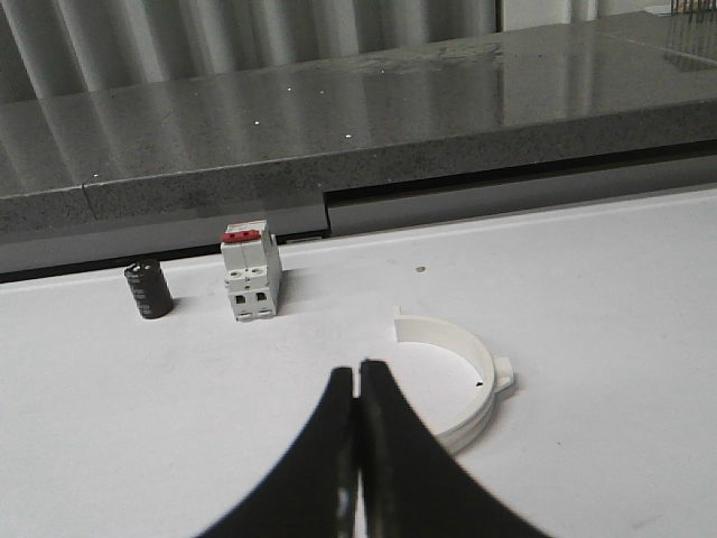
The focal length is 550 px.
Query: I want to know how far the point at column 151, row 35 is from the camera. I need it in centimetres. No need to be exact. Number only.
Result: 100
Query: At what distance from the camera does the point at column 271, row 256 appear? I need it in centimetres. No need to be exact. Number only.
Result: 49
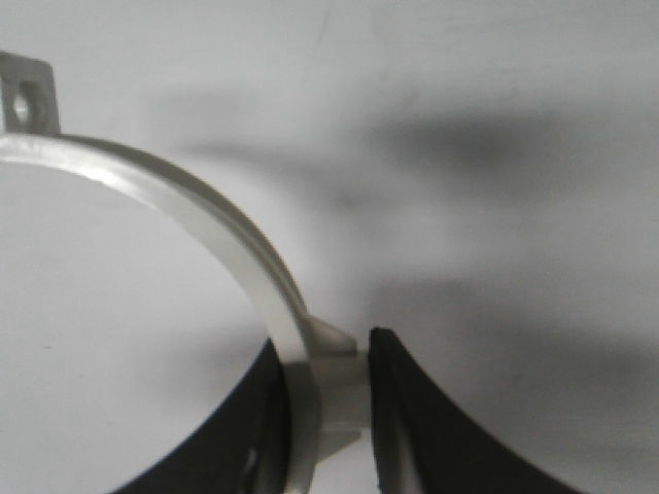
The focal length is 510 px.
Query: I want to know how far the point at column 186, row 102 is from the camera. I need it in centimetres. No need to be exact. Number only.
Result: 17
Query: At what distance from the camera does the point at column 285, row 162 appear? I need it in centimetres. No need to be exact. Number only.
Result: 17
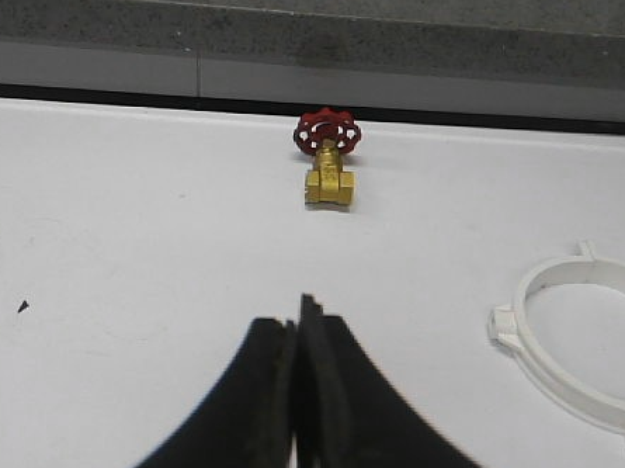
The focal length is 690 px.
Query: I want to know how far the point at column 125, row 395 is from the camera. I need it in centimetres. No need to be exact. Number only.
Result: 37
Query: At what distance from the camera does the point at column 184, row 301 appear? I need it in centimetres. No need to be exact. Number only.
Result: 42
